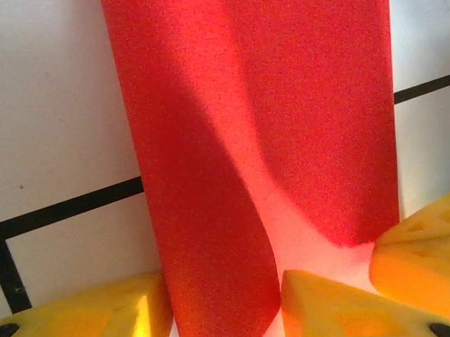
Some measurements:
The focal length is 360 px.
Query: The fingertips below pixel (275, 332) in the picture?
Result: no
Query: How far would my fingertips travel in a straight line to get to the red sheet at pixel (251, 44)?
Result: 2.5in
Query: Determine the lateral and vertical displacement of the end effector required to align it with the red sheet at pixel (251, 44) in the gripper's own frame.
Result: right: 0.3in / up: 2.3in
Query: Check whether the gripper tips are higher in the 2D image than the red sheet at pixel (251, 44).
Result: no
